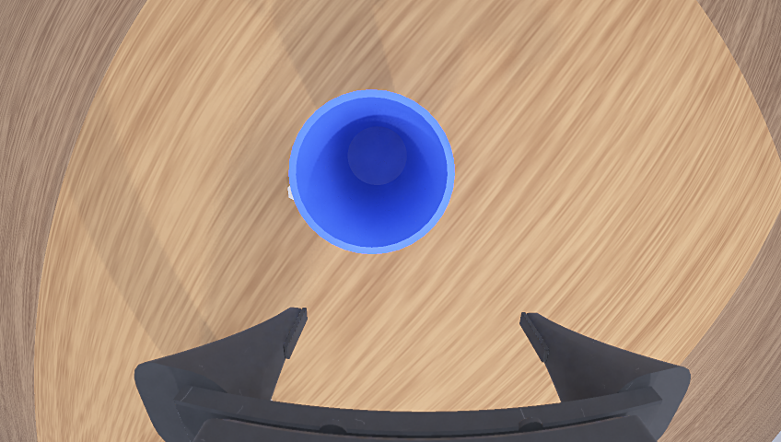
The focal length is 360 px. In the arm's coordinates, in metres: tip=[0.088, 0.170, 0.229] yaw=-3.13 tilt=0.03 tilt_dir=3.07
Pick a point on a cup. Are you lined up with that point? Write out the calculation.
Cup: pixel (371, 171)
Spot straight below the gripper: (398, 213)
Error right in the picture ≈ -0.020 m
Error up in the picture ≈ 0.030 m
Picture right, in the arm's axes = (cos(yaw), sin(yaw)) = (cos(-3.13), sin(-3.13)) = (-1.000, -0.012)
Picture up, in the arm's axes = (-sin(yaw), cos(yaw)) = (0.012, -1.000)
Move = error right × picture right + error up × picture up = -0.020 × (-1.000, -0.012) + 0.030 × (0.012, -1.000) = (0.020, -0.030) m
Target = tip + move = (0.088, 0.170) + (0.020, -0.030) = (0.108, 0.140) m
Distance to move = √(0.020² + (-0.030)²) = 0.036 m
Lined up (within 0.02 m)? 0.036 ≥ 0.02, so no
